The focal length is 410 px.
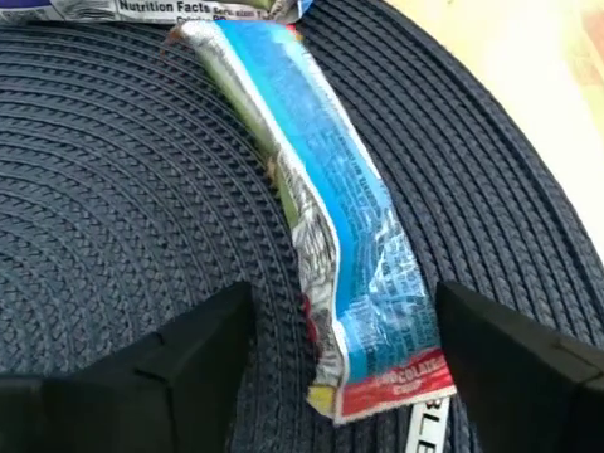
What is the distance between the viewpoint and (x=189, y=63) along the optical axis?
0.143 m

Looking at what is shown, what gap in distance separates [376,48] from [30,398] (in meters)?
0.152

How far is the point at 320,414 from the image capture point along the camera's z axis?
10.4cm

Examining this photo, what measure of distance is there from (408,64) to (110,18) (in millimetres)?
108

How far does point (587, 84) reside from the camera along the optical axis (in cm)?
16.0

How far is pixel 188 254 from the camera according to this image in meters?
0.117

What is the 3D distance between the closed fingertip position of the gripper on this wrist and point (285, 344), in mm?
20

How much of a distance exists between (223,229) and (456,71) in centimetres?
10.5

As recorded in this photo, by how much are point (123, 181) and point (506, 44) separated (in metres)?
0.155

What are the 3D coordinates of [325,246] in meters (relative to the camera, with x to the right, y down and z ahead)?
(0.006, 0.005, 0.097)

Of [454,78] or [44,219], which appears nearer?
[44,219]

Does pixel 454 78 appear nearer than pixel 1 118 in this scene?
No

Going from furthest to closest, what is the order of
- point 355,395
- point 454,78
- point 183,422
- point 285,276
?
point 454,78
point 285,276
point 355,395
point 183,422

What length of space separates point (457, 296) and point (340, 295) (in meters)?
0.027

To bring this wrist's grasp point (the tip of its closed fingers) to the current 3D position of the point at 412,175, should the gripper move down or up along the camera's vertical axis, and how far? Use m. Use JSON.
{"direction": "up", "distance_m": 0.037}

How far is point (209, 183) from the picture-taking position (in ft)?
0.413

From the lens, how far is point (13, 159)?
123mm

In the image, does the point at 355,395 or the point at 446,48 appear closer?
the point at 355,395

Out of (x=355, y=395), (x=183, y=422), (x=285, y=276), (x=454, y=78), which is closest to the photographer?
(x=183, y=422)

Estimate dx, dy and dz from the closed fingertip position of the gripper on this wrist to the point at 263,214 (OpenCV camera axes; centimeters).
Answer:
(-2.4, -2.4, 1.5)

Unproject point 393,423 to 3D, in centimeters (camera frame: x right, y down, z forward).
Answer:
(2.4, 5.1, 10.5)

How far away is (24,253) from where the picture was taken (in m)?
0.113

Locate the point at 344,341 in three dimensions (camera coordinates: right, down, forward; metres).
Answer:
(0.009, 0.026, 0.091)

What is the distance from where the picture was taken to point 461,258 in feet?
0.407

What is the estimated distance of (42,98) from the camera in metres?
0.132

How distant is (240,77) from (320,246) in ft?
0.160

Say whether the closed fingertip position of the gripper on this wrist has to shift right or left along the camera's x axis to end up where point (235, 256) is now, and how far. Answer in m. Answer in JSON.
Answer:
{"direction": "left", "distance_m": 0.031}
